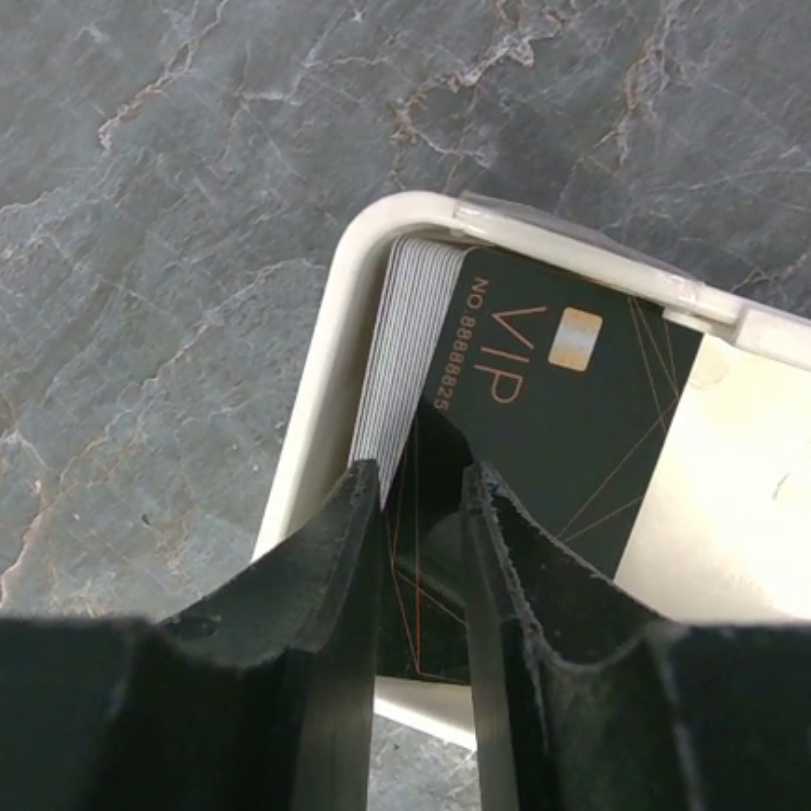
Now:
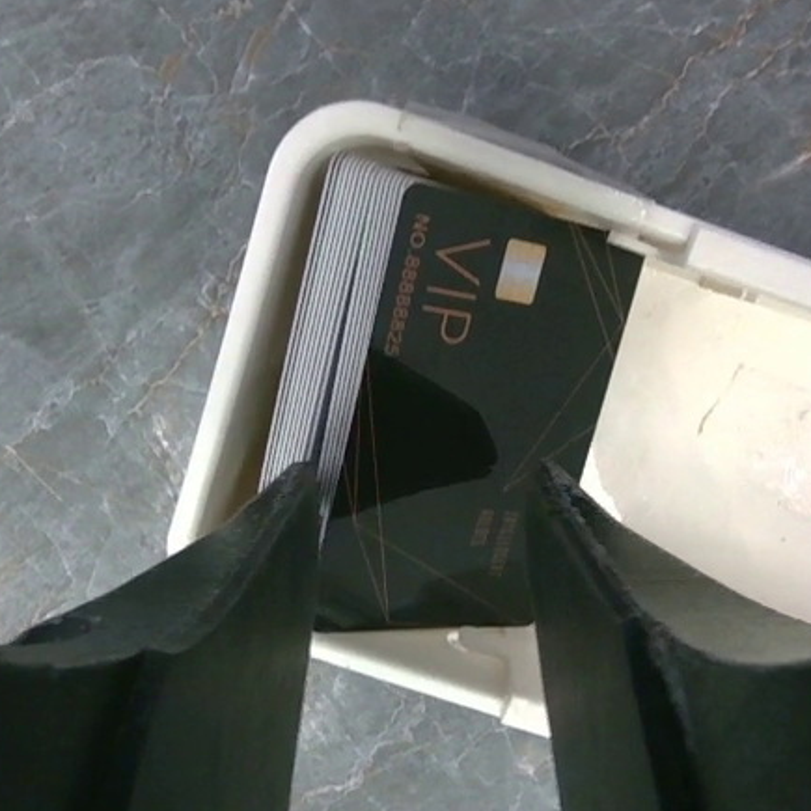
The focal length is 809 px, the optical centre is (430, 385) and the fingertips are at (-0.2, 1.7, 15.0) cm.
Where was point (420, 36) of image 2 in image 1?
[569, 207]
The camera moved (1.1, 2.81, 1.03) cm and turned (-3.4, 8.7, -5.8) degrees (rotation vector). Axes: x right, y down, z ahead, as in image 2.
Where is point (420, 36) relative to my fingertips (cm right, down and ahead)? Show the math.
In image 1: (569, 207)
Lens distortion: small
Without the rotation = (569, 207) rotated by (3.4, -8.7, 5.8) degrees = (466, 168)
Shift in y = 168 - 36 = 132 px
Pixels from centre = 168 - 385 = -217 px
Depth = (focal length * move down - pixels from centre * move ahead) / shift = (809 * 2.81 - (-217) * 1.03) / 132 = (2273.29 - (-223.51)) / 132 = 2496.8 / 132 = 18.9 cm
Right of the camera = (x - centre x) * depth / focal length = (420 - 430) * 18.9 / 809 = -0.2 cm
Down from the camera = (y - centre y) * depth / focal length = (36 - 385) * 18.9 / 809 = -8.2 cm
Offset = (right, down, depth) - fingertips = (-0.2, -8.2, 18.9) - (-0.2, 1.7, 15.0) = (0.0, -9.9, 3.9) cm
Between the fingers? no
